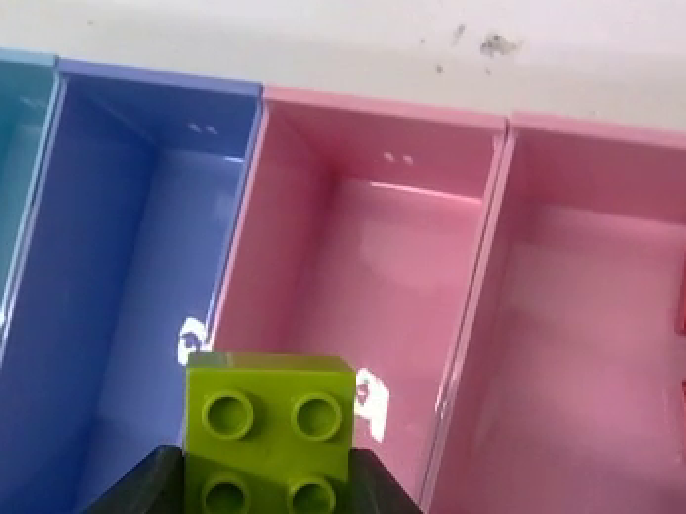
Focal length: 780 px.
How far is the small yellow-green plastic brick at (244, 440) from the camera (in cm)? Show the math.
Real size ≈ 3.1 cm
Edge pixels: (184, 439), (350, 444)
Size in the image = √((350 - 184)² + (444 - 439)²) = 166 px
Depth = focal length × real size / size in the image = 780 × 3.1 / 166 = 14.6 cm
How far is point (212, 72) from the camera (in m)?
0.321
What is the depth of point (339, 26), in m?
0.306
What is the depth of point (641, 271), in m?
0.267
